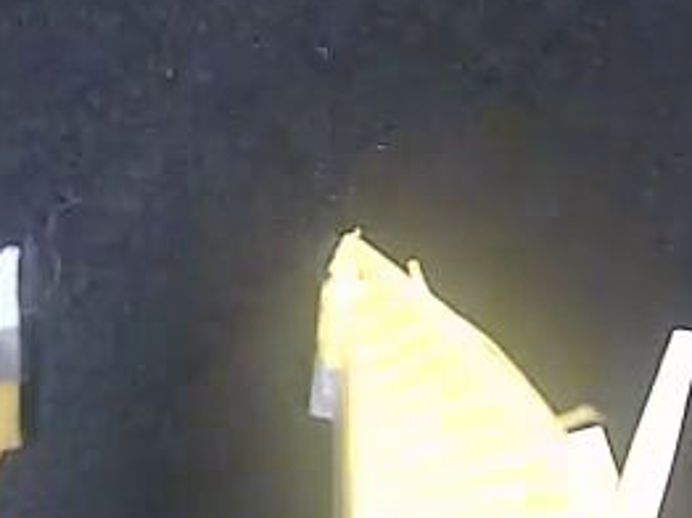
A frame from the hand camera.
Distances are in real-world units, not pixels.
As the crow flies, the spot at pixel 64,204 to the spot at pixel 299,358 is 1.6 in.
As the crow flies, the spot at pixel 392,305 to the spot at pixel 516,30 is 3.2 in.
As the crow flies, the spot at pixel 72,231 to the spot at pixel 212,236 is 0.8 in.
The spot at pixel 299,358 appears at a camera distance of 6.8 in.
